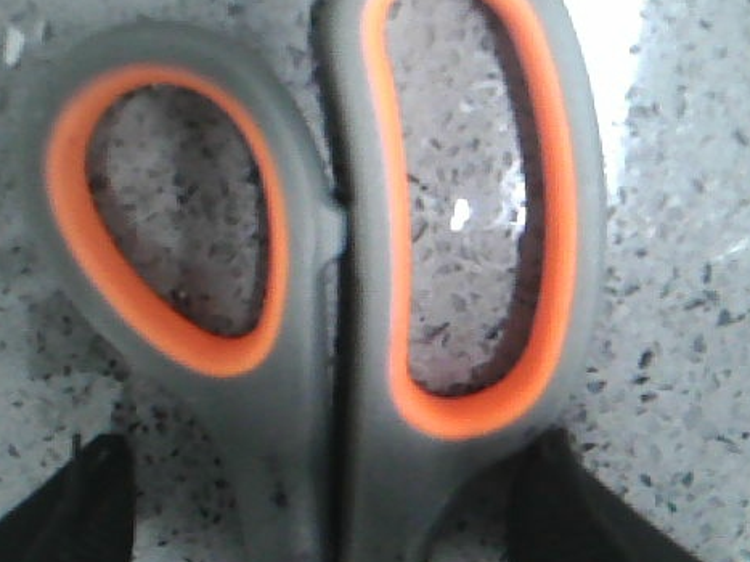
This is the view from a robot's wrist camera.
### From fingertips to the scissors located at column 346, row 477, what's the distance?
About 0.4 cm.

